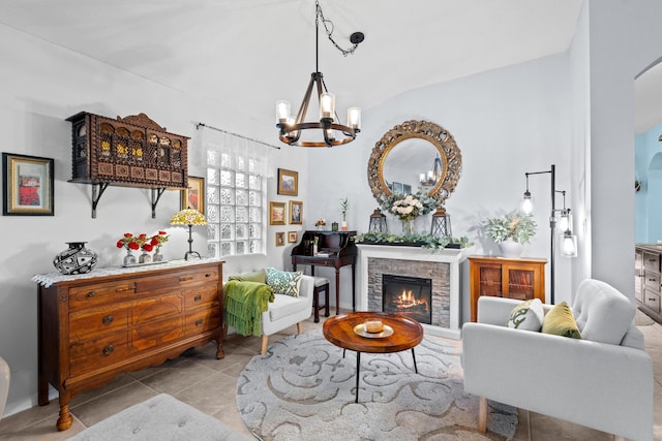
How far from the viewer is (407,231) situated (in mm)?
4230

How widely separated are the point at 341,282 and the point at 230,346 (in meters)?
1.97

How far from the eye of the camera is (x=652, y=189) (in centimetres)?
560

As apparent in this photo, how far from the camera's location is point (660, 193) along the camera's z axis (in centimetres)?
558

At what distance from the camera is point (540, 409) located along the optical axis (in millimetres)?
1840

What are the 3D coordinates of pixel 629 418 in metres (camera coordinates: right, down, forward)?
(1.52, 1.01, 1.63)

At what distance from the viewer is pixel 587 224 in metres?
2.59

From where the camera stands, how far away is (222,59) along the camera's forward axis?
121 inches

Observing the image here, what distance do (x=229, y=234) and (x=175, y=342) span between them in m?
1.46

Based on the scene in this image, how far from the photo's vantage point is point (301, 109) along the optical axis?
2.25 meters

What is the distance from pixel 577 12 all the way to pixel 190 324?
4.50 meters

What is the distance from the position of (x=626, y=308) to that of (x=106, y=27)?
3.89 metres

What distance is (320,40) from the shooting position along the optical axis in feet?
10.1

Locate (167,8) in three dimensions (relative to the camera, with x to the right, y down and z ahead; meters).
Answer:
(-1.21, -1.56, 2.35)

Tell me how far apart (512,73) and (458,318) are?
2950mm

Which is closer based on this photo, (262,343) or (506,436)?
(506,436)

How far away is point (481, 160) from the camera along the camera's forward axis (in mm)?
3920

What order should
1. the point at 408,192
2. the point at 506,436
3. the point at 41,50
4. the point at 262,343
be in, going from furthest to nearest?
the point at 408,192, the point at 262,343, the point at 41,50, the point at 506,436

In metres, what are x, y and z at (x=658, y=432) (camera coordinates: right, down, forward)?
(2.09, 1.35, 2.04)

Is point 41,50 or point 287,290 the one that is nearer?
point 41,50

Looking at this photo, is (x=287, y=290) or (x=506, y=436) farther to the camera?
(x=287, y=290)

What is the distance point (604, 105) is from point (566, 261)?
1.79m

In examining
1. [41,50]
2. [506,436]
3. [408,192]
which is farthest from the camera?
[408,192]
